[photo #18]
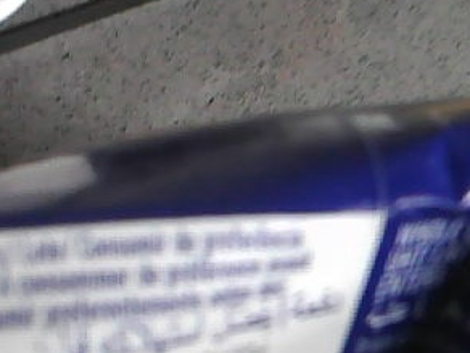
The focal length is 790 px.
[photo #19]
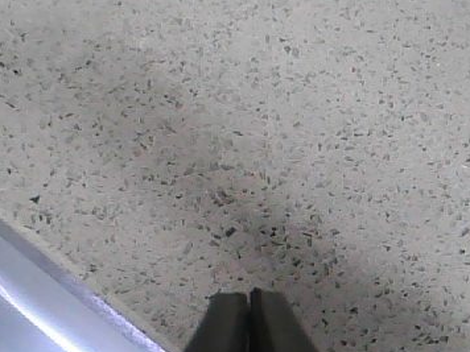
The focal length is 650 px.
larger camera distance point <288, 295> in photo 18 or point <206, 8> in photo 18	Point <206, 8> in photo 18
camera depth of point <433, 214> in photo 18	7 centimeters
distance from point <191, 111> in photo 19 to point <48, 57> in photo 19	6 centimeters
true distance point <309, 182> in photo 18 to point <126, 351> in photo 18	2 centimeters
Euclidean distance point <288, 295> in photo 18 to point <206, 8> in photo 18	38 centimeters
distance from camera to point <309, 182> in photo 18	6 centimeters
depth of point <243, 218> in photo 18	6 centimeters
